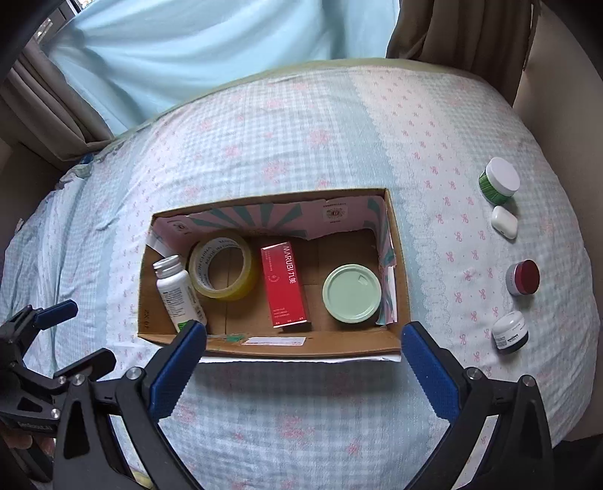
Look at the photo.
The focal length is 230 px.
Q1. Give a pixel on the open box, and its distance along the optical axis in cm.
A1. (399, 264), 19.7 cm

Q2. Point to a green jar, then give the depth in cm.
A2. (352, 294), 24.8 cm

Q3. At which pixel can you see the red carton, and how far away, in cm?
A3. (285, 282), 26.6 cm

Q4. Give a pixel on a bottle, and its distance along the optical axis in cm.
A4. (178, 294), 25.4 cm

